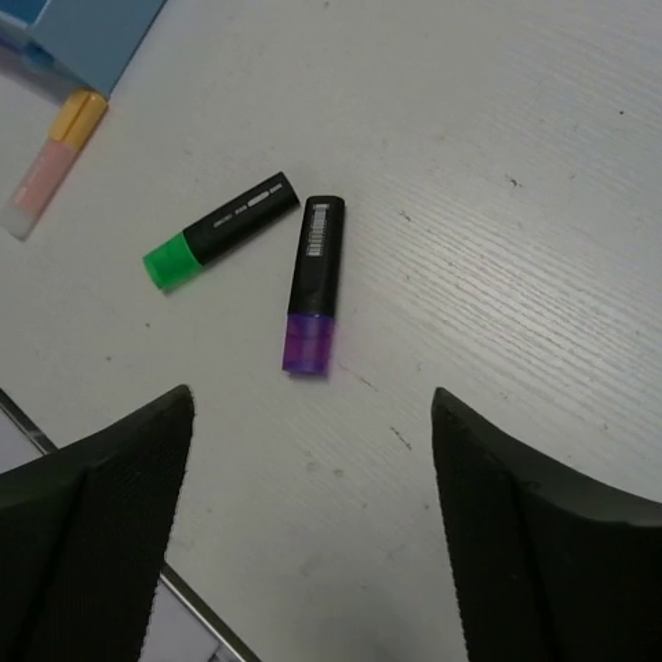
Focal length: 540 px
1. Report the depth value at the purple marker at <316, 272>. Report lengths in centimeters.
~30.7 centimeters
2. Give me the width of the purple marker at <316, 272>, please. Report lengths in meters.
~0.025 meters
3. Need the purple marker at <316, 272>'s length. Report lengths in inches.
~4.1 inches
